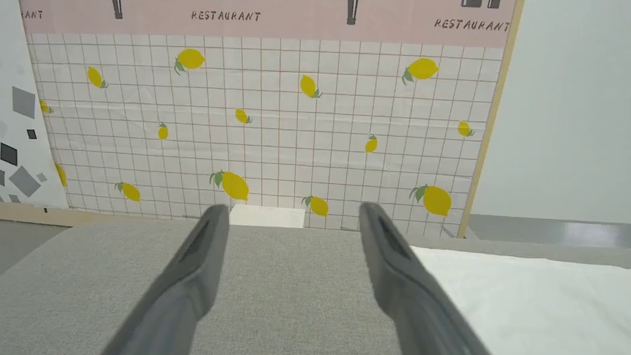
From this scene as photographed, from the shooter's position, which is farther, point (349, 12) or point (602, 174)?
point (602, 174)

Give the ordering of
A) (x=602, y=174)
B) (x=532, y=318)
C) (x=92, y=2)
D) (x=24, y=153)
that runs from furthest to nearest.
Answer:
(x=602, y=174), (x=24, y=153), (x=92, y=2), (x=532, y=318)

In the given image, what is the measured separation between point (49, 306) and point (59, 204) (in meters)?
0.94

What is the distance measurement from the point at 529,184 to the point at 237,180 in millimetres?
942

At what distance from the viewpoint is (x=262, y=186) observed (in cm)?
100.8

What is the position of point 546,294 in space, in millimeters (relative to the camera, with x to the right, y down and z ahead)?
(254, 129, 388)

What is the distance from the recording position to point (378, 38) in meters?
0.85

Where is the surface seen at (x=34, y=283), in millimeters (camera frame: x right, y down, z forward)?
(-331, 125, 355)

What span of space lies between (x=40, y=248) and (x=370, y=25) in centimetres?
80.9

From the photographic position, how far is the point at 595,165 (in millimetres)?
1136

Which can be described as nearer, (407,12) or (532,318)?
(532,318)

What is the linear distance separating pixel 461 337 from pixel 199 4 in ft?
3.07

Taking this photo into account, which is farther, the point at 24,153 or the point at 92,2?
the point at 24,153

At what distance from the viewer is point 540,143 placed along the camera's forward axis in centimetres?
110.9

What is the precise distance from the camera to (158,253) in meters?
0.42

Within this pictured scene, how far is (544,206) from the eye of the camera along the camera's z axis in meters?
1.19

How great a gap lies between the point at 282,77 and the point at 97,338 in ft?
2.42

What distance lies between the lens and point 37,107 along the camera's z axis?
35.95 inches

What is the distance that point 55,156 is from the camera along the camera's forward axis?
98.6 centimetres

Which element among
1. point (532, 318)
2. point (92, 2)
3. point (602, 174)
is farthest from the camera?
point (602, 174)

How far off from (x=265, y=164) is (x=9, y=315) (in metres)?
0.72

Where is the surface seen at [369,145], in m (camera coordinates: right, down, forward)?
(0.143, -0.087, 0.953)

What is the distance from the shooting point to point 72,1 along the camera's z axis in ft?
2.66
